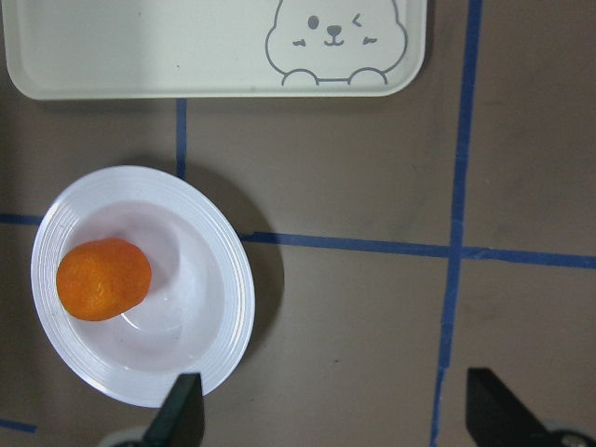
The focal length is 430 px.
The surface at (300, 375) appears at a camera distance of 40 centimeters.
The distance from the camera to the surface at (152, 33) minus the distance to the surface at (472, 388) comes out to 24 centimeters.
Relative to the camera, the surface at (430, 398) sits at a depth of 38 centimeters.
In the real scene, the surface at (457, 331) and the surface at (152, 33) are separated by 37 centimeters, point to point.
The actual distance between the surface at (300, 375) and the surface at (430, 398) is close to 12 centimeters.
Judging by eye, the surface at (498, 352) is 36 centimeters from the camera.
